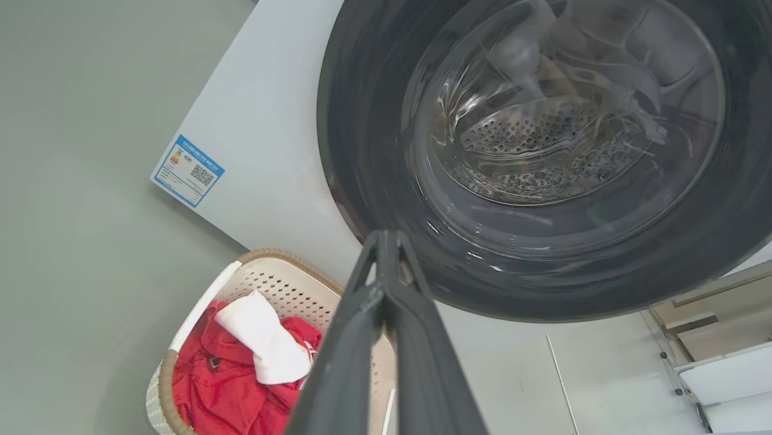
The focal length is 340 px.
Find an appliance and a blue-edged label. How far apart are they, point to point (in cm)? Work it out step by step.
Appliance: at (733, 15), depth: about 24.8 cm
Blue-edged label: at (187, 174), depth: about 50.8 cm
Gap across the image: about 56.9 cm
Depth gap = 50.8 - 24.8 = 26.0 cm
Straight-line distance = sqrt(gap across the image^2 + depth gap^2) = sqrt(56.9^2 + 26.0^2) = 62.6 cm
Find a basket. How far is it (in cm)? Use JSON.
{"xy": [269, 270], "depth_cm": 46.1}
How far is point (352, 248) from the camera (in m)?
0.510
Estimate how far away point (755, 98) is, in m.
0.277
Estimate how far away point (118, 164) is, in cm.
51.8
